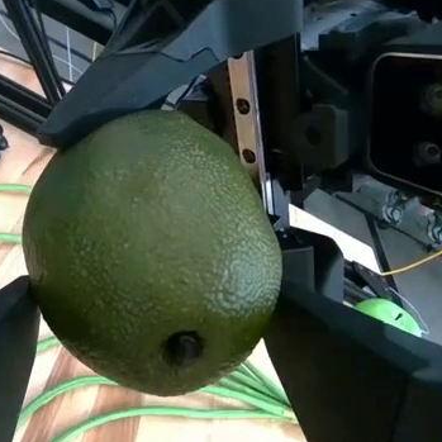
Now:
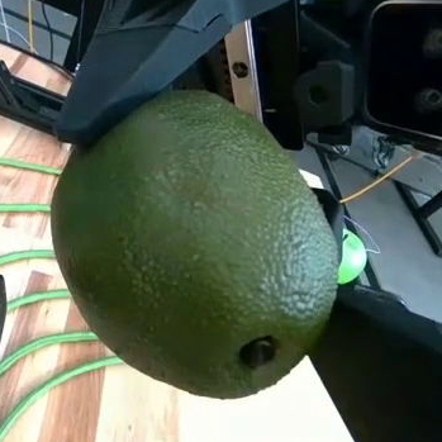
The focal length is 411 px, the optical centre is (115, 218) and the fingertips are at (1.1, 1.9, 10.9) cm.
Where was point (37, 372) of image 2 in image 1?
[74, 411]
